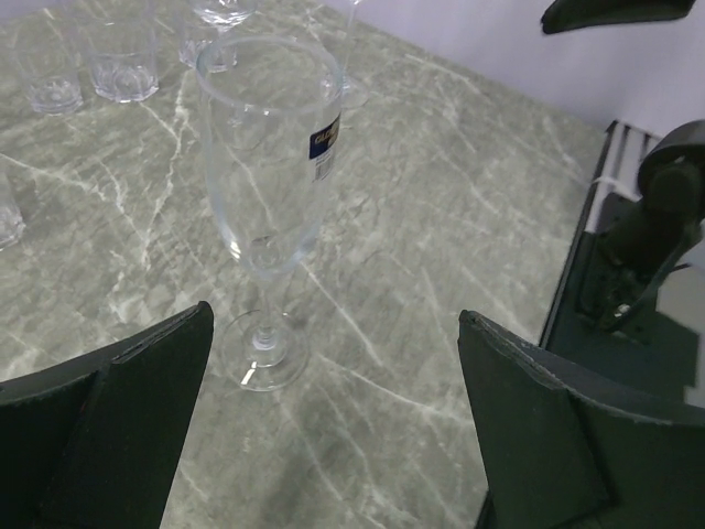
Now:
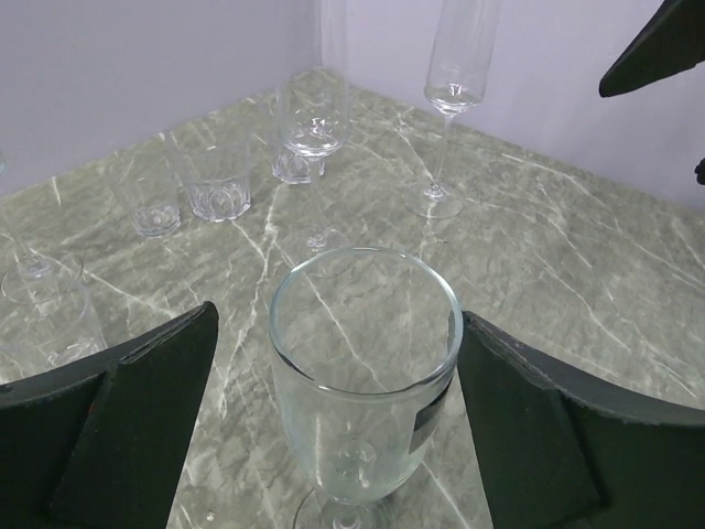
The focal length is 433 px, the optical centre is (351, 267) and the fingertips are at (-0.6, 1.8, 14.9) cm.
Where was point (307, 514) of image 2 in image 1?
[231, 337]
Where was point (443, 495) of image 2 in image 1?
[346, 320]
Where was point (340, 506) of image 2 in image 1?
[260, 330]
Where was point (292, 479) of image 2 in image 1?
[216, 314]
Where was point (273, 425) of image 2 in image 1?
[196, 275]
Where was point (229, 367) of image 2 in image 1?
[149, 230]
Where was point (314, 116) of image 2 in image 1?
out of view
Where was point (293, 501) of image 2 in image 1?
[218, 330]
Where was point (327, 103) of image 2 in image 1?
out of view
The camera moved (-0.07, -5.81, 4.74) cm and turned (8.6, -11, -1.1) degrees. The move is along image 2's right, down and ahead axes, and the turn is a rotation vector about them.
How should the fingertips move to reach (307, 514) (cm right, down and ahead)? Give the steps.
In image 1: (231, 337)
Lens distortion: small
Without the rotation = (231, 337) rotated by (-8.6, 11, 1.1) degrees = (313, 401)
Shift in y = 401 - 514 = -113 px
Pixels from centre = 401 - 267 = 134 px
Depth = (focal length * move down - pixels from centre * move ahead) / shift = (433 * (-5.81) - 134 * 4.74) / (-113) = (-2515.73 - 635.16) / (-113) = -3150.89 / (-113) = 27.9 cm
Right of the camera = (x - centre x) * depth / focal length = (307 - 351) * 27.9 / 433 = -2.8 cm
Down from the camera = (y - centre y) * depth / focal length = (514 - 267) * 27.9 / 433 = 15.9 cm
From the fingertips = (right, down, depth) - fingertips = (-2.8, 15.9, 27.9) - (-0.6, 1.8, 14.9) = (-2.2, 14.1, 13.0) cm
Would closing now pinch that exact spot? no
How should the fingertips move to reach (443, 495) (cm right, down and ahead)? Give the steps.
In image 1: (346, 320)
Lens distortion: small
Without the rotation = (346, 320) rotated by (-8.6, 11, 1.1) degrees = (430, 390)
Shift in y = 390 - 495 = -105 px
Pixels from centre = 390 - 267 = 123 px
Depth = (focal length * move down - pixels from centre * move ahead) / shift = (433 * (-5.81) - 123 * 4.74) / (-105) = (-2515.73 - 583.02) / (-105) = -3098.75 / (-105) = 29.5 cm
Right of the camera: about 6.4 cm
Down from the camera: about 15.7 cm
From the fingertips = (right, down, depth) - fingertips = (6.4, 15.7, 29.5) - (-0.6, 1.8, 14.9) = (7.0, 13.9, 14.6) cm
Would closing now pinch that exact spot? no
